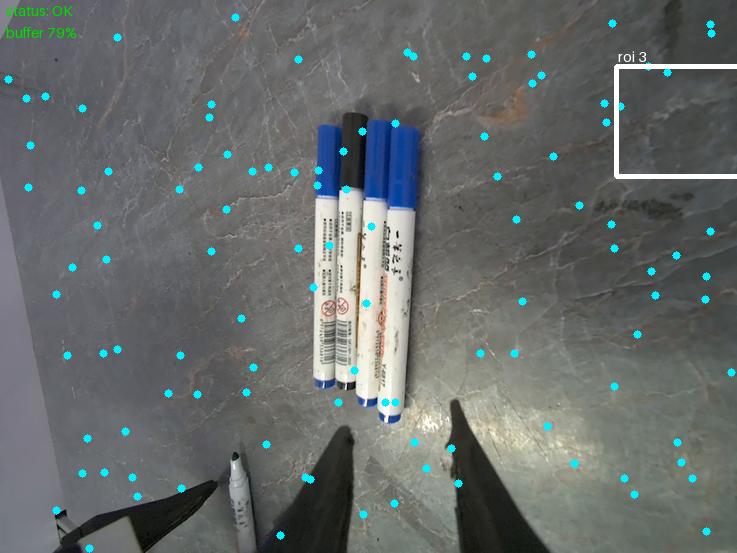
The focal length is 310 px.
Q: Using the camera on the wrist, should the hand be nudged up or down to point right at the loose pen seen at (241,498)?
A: For the fingers to point right at the loose pen seen at (241,498), the wrist-cam view says move down.
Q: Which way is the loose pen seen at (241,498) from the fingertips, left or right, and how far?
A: The off-center distance of the loose pen seen at (241,498) from the gripper centerline is 123 millimetres left.
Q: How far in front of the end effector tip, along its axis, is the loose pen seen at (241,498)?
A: Moving straight along its axis, the tool tip reaches the level of the loose pen seen at (241,498) after 77 millimetres.
